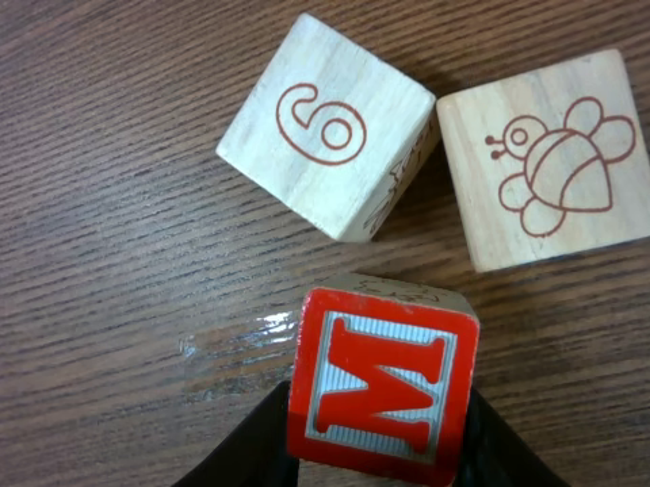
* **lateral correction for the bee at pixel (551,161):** Right.
